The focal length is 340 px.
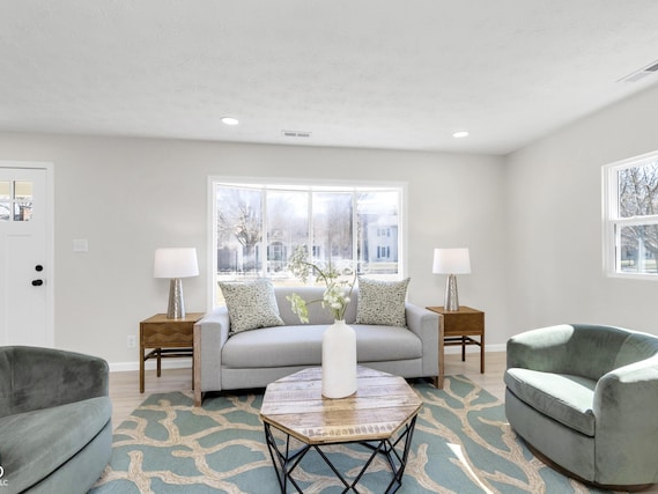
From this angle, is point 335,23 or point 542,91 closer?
point 335,23

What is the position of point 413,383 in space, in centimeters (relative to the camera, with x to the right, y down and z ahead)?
(78, 126, 315)

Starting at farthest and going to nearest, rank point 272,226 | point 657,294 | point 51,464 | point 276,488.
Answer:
point 272,226
point 657,294
point 276,488
point 51,464

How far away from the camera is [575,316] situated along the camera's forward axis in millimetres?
3179

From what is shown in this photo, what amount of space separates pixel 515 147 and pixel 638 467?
10.5ft

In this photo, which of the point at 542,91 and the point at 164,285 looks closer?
the point at 542,91

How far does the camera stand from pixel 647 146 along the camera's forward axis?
8.30 ft

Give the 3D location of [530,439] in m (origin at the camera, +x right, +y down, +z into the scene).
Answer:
(1.18, 1.13, 2.00)

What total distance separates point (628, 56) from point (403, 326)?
2518 mm

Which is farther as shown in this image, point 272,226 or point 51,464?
point 272,226

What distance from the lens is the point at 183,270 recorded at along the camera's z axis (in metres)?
3.21

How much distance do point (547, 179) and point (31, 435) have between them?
437cm

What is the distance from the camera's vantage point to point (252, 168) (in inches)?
149

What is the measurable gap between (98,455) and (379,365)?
6.52 ft

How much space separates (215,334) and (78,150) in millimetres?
2489

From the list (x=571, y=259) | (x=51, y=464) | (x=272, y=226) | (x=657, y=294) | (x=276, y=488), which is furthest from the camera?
(x=272, y=226)

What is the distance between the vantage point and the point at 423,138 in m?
3.56

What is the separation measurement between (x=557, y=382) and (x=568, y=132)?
2410 mm

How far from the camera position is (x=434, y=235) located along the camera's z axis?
13.4 ft

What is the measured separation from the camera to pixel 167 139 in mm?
3615

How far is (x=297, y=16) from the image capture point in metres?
1.73

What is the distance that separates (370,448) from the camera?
2061 mm

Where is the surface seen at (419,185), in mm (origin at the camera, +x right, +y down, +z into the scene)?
(1074, -729, 4061)
